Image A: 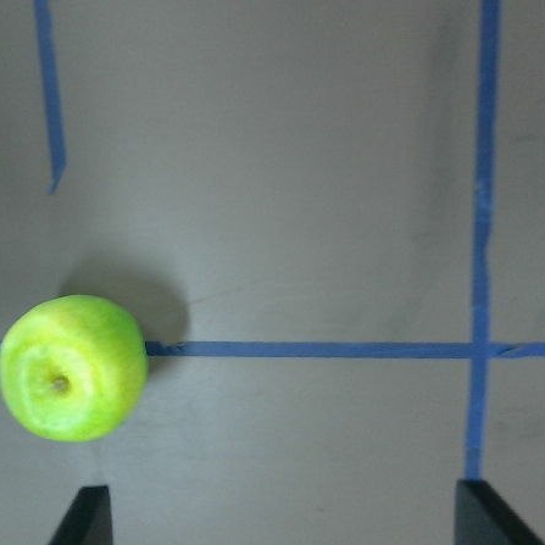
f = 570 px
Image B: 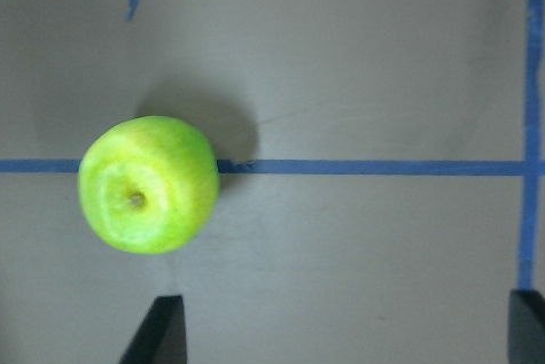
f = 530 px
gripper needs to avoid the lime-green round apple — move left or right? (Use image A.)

right

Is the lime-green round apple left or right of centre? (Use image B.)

left

